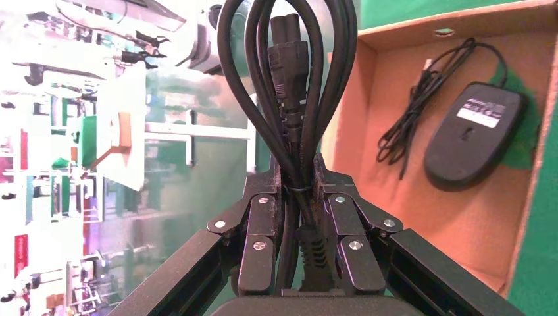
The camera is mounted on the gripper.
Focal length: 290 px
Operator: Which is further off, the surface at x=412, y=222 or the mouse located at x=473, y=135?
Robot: surface at x=412, y=222
